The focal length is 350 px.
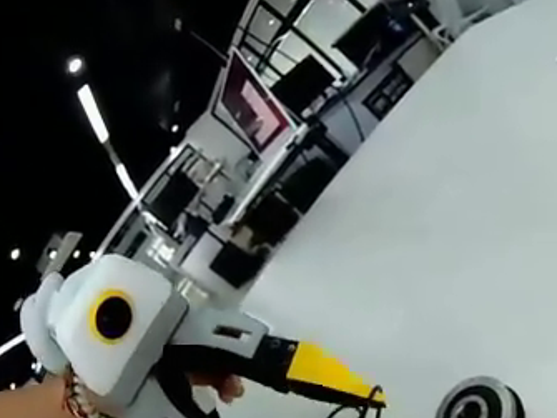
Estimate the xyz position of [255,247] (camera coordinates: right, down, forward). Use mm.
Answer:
(-267, 430, 3998)

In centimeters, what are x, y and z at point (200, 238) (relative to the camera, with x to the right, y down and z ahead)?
(-88.5, 31.1, 390.2)

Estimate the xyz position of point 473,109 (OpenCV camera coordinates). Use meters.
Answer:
(0.249, -0.147, 0.409)

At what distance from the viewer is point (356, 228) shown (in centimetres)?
42.5

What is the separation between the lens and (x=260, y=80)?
0.728 m

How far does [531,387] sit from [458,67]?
0.691m

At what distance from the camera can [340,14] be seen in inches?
135.65

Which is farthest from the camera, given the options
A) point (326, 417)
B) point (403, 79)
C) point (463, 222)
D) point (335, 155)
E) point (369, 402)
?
point (403, 79)

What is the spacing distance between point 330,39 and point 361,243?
13.136ft

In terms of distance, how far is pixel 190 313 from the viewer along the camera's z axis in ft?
0.660

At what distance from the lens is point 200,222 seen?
398.1 cm

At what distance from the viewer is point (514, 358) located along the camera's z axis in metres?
0.135

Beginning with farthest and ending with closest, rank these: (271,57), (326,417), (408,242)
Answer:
(271,57) → (408,242) → (326,417)

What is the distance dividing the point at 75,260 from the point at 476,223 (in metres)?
5.874

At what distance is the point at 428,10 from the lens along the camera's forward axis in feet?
6.718

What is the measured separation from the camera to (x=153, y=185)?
5.281 metres

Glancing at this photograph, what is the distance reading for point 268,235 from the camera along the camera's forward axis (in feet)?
12.508

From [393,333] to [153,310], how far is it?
0.164m

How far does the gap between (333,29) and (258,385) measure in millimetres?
4048

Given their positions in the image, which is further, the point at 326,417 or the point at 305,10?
the point at 305,10

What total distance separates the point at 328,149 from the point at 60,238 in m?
4.602

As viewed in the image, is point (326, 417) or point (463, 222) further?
point (463, 222)

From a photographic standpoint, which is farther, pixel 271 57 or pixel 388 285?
pixel 271 57
